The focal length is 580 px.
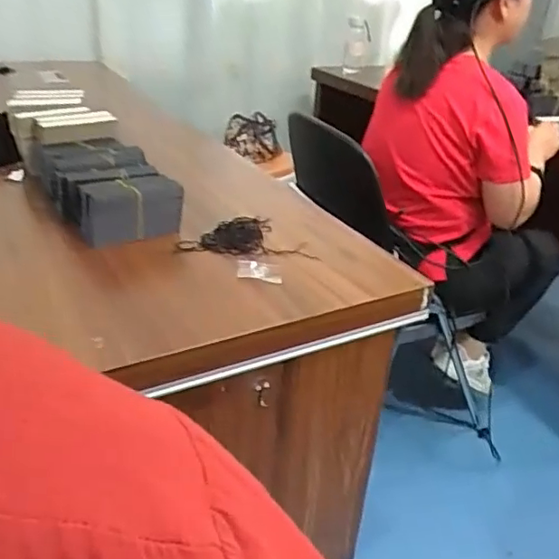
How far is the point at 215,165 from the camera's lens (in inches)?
52.93

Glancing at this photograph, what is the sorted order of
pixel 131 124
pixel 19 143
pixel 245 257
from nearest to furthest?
pixel 245 257 < pixel 19 143 < pixel 131 124

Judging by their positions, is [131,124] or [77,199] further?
[131,124]

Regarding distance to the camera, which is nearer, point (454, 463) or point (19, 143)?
point (19, 143)

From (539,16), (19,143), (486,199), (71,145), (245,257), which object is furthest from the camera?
(539,16)

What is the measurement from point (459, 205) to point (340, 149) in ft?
1.301

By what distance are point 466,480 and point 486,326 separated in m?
0.411

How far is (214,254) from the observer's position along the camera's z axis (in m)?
0.830

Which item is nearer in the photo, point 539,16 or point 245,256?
point 245,256

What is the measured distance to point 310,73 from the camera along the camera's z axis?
254.0 centimetres

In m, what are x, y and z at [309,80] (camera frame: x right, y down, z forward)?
(0.135, -0.888, 2.566)

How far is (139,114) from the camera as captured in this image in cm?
151.5

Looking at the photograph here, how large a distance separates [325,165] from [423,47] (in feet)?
1.641

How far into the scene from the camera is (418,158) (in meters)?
1.233

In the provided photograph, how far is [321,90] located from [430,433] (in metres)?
1.596

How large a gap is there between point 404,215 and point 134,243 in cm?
68.6

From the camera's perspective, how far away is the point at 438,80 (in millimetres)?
1206

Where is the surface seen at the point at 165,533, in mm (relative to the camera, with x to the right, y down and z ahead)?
(-33, 73, 165)

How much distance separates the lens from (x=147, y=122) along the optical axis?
4.827 feet

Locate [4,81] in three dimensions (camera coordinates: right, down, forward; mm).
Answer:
(-929, -666, 1944)

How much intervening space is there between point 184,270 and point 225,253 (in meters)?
0.067

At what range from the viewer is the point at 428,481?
4.860ft

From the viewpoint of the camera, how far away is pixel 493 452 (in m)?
1.637
